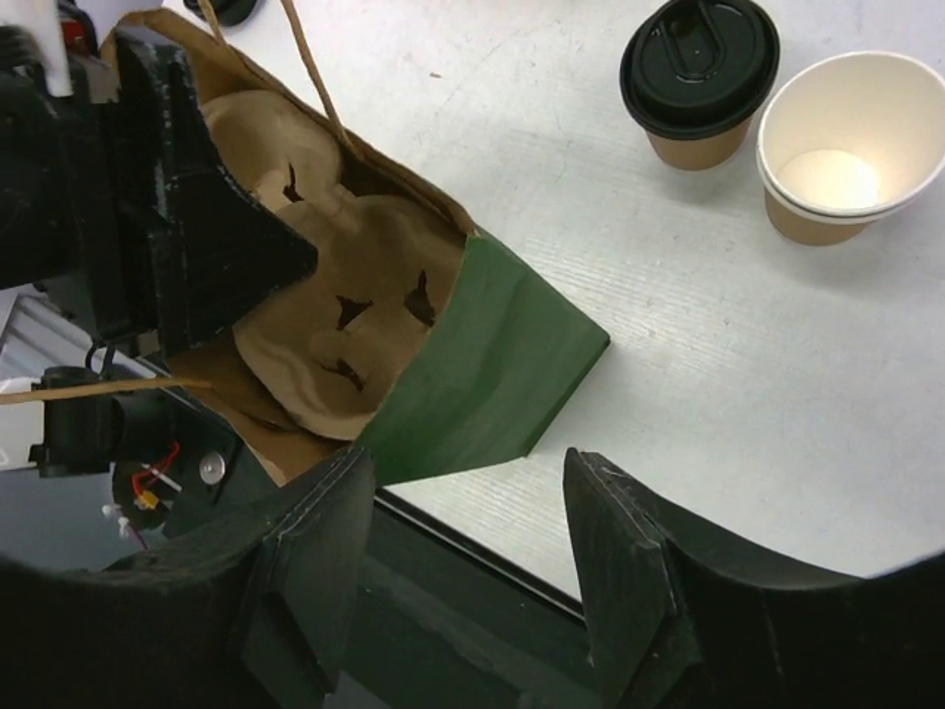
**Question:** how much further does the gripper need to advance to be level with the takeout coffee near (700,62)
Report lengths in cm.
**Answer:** ~25.7 centimeters

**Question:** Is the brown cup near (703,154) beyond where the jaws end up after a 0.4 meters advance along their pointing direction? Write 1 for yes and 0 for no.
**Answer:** 0

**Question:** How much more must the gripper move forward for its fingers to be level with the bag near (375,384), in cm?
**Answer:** ~7.8 centimeters

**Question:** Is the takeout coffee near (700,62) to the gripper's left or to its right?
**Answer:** right

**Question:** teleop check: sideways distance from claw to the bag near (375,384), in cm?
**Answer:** 4.0 centimeters left

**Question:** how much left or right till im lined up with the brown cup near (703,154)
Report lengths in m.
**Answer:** 0.154 meters right

